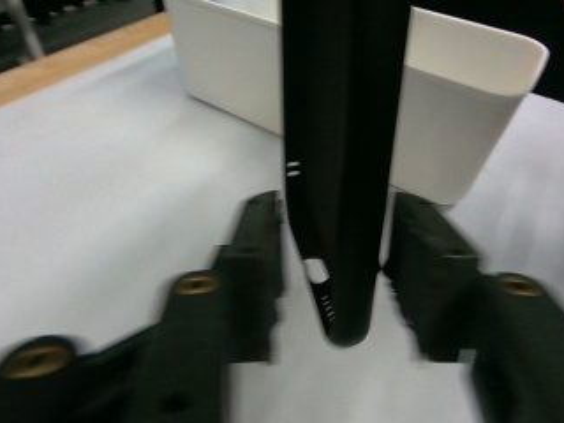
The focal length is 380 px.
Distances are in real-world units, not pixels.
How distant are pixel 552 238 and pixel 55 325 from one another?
0.311 meters

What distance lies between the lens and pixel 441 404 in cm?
17.8

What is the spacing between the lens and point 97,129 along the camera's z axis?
0.323m

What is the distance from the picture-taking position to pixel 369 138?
64 mm

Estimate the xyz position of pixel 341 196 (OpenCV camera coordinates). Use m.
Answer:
(0.011, -0.003, 0.071)

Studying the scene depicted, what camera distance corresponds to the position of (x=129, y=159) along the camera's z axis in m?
0.298

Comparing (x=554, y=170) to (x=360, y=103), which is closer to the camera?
(x=360, y=103)

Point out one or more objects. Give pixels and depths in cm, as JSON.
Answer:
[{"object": "white bin", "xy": [455, 106], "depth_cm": 21.3}]

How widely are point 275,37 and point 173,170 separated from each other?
12.0 centimetres

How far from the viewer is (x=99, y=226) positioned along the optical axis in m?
0.250

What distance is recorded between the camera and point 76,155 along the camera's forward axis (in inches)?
11.78

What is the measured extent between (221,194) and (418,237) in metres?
0.204

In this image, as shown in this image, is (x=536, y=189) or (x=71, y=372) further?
(x=536, y=189)

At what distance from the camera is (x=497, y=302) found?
0.065 metres

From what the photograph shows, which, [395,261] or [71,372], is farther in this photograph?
[395,261]

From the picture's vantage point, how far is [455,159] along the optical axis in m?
0.236

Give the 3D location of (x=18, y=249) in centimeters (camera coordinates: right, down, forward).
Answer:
(-15.8, 2.3, 23.6)

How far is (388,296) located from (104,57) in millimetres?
407
